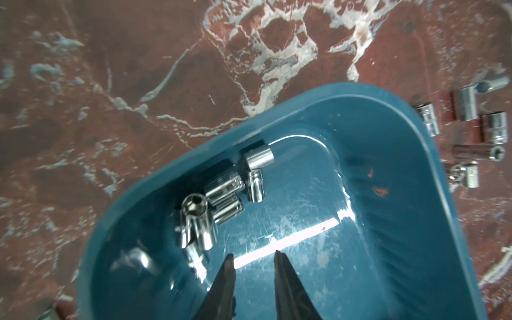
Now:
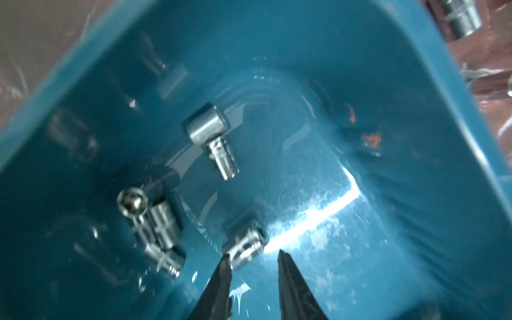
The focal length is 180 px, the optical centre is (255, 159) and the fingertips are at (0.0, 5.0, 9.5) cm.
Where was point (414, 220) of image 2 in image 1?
[393, 252]
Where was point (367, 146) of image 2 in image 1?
[374, 194]
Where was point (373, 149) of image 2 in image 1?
[379, 197]
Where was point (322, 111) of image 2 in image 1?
[345, 163]
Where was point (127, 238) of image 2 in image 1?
[168, 236]
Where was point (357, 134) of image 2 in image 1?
[369, 185]
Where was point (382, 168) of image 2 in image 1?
[379, 210]
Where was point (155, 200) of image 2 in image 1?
[209, 205]
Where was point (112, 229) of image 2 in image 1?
[161, 227]
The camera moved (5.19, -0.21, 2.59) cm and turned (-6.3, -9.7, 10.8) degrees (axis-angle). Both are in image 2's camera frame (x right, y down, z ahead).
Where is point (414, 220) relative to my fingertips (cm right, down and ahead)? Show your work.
In image 1: (393, 252)
Lens distortion: small
Without the rotation = (393, 252) rotated by (6.3, 9.7, -10.8) degrees = (457, 208)
Disparity in x = 457 - 414 = 43 px
Pixels from centre = 457 - 255 = 202 px
Depth = (focal length × move right - pixels from centre × move ahead) / disparity = (180 × 5.19 - 202 × 2.59) / 43 = (934.2 - 523.18) / 43 = 411.02 / 43 = 9.6 cm
Right of the camera ≈ 8.5 cm
Down from the camera ≈ 3.1 cm
From the fingertips = (right, down, depth) - fingertips = (8.5, 3.1, 9.6) - (0.0, 5.0, 9.5) = (8.5, -1.9, 0.1) cm
Between the fingers? no
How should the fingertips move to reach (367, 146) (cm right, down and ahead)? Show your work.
In image 1: (374, 194)
Lens distortion: small
Without the rotation = (374, 194) rotated by (6.3, 9.7, -10.8) degrees = (426, 148)
Disparity in x = 426 - 367 = 59 px
Pixels from centre = 426 - 255 = 171 px
Depth = (focal length × move right - pixels from centre × move ahead) / disparity = (180 × 5.19 - 171 × 2.59) / 59 = (934.2 - 442.89) / 59 = 491.31 / 59 = 8.3 cm
Right of the camera = (x - centre x) × depth / focal length = (367 - 255) × 8.3 / 180 = 5.2 cm
Down from the camera = (y - centre y) × depth / focal length = (146 - 159) × 8.3 / 180 = -0.6 cm
From the fingertips = (right, down, depth) - fingertips = (5.2, -0.6, 8.3) - (0.0, 5.0, 9.5) = (5.2, -5.6, -1.2) cm
Between the fingers? no
